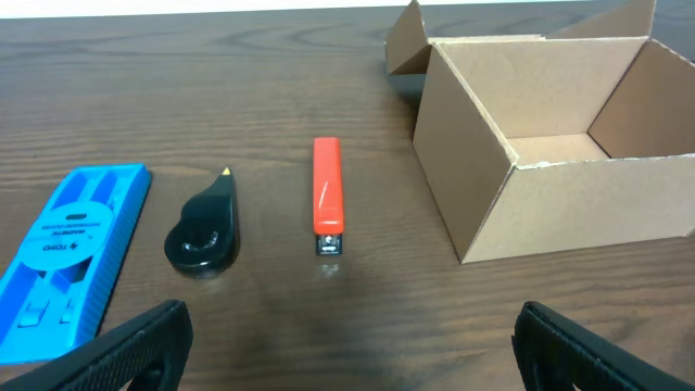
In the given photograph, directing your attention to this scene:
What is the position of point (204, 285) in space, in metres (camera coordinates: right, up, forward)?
(-0.097, -0.059, 0.233)

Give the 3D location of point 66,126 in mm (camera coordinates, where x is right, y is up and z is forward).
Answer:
(-272, 67, 335)

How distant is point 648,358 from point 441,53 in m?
0.236

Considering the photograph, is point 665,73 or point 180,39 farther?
point 180,39

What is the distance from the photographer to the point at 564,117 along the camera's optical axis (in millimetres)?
327

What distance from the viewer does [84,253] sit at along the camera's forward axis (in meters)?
0.215

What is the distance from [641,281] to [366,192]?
20.9 centimetres

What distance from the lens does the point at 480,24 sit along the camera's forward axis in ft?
1.752

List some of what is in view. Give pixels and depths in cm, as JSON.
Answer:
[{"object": "black tape dispenser", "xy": [204, 226], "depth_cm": 24.0}, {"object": "red stapler", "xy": [327, 196], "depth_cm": 23.7}, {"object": "blue case", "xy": [65, 255], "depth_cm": 21.4}]

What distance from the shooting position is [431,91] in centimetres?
27.7

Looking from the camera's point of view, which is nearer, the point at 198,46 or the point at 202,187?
the point at 202,187

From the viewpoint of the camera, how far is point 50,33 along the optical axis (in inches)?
18.00

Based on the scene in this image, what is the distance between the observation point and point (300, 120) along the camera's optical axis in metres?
0.356

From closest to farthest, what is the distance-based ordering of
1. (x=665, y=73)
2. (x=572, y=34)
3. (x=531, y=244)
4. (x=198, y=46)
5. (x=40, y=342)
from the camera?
(x=40, y=342), (x=531, y=244), (x=665, y=73), (x=572, y=34), (x=198, y=46)

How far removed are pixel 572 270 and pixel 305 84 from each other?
31.6 cm

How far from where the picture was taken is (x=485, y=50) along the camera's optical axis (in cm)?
27.5

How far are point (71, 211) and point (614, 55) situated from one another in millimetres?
425

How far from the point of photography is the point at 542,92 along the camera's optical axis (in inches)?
12.06
